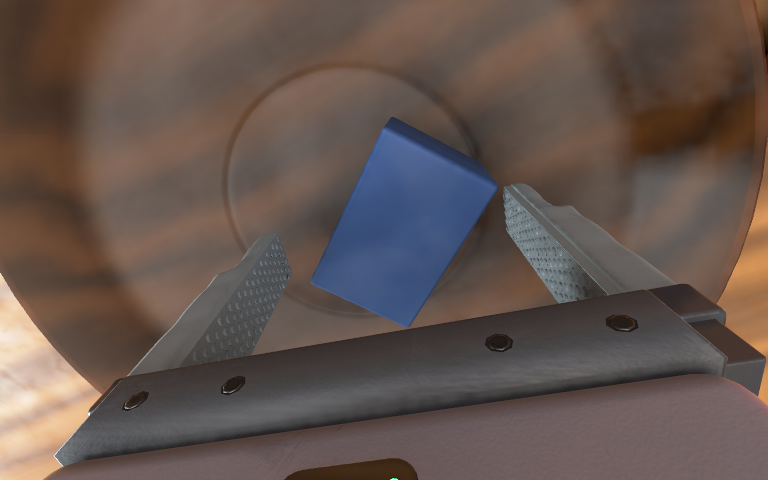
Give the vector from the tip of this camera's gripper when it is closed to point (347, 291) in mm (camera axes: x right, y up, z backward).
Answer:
(-23, -30, -8)

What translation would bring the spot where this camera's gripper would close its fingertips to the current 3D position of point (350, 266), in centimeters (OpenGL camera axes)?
(-2.0, -1.7, -0.2)

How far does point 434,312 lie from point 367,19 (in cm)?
17.5

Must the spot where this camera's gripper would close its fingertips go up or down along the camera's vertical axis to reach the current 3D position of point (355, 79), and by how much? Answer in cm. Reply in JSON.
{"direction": "up", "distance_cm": 8.3}

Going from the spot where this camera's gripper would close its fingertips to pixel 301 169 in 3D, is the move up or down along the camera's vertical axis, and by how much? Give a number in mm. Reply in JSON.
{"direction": "up", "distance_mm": 38}

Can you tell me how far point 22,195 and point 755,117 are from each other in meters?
0.33

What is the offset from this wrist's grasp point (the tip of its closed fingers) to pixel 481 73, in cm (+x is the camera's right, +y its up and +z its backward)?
(4.5, 8.0, -0.4)

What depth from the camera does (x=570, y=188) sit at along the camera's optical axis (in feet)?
0.67

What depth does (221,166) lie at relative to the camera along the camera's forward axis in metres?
0.23

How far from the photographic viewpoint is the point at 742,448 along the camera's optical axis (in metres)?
0.04

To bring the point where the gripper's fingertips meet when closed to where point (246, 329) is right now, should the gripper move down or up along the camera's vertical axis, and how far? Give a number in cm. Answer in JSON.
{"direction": "down", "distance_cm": 3.7}

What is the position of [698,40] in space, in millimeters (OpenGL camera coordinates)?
(120, 76, -144)

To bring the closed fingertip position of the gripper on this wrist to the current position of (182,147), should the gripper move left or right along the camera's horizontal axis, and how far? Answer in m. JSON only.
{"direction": "left", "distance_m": 0.120}

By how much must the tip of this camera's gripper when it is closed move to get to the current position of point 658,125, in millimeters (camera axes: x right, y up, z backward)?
(122, 49, 14)

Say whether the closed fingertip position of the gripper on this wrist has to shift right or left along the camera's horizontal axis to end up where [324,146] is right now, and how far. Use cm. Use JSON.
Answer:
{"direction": "left", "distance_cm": 3.8}

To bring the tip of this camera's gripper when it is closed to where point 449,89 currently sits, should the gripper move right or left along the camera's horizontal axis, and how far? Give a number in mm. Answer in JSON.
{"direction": "right", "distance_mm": 31}

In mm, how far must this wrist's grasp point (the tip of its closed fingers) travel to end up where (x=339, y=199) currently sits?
57

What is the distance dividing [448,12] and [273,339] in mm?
224

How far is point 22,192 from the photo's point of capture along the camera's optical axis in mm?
195

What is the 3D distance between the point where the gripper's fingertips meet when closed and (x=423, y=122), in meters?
0.07
